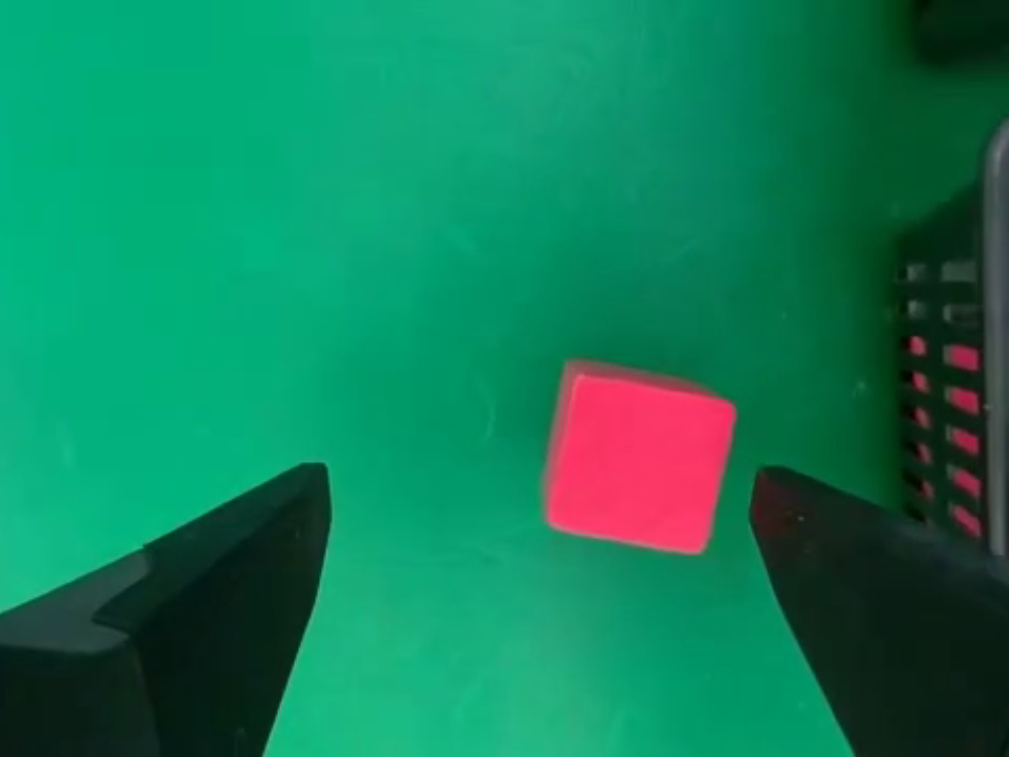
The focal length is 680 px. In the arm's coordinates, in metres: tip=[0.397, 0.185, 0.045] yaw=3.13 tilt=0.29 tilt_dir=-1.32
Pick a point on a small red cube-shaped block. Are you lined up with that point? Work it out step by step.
Small red cube-shaped block: at (640, 457)
Where the gripper would land: (547, 487)
Gap right in the image ≈ 0.016 m
Gap up in the image ≈ 0.006 m
Image right, in the arm's axes = (cos(yaw), sin(yaw)) = (cos(3.13), sin(3.13)) = (-1.000, 0.012)
Image up, in the arm's axes = (-sin(yaw), cos(yaw)) = (-0.012, -1.000)
Move = gap right × image right + gap up × image up = 0.016 × (-1.000, 0.012) + 0.006 × (-0.012, -1.000) = (-0.016, -0.006) m
New position = tip + move = (0.397, 0.185) + (-0.016, -0.006) = (0.381, 0.179) m
Distance to move = √((-0.016)² + (-0.006)²) = 0.017 m
Lined up (within 0.02 m)? 0.017 < 0.02, so yes
